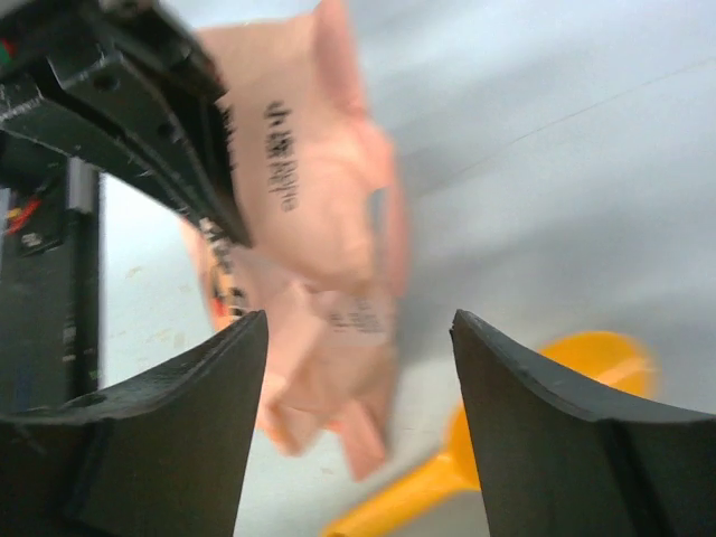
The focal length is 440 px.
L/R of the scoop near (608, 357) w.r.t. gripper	Right
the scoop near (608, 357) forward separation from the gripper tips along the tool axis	30mm
